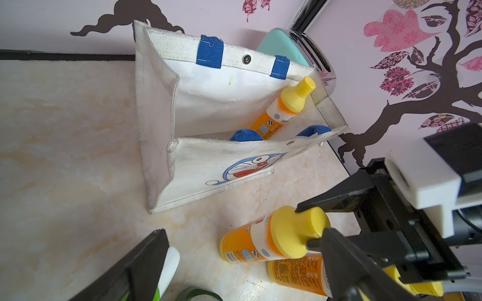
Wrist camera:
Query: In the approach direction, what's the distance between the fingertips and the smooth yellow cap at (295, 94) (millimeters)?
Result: 264 mm
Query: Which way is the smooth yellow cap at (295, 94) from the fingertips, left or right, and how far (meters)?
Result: 0.100 m to the right
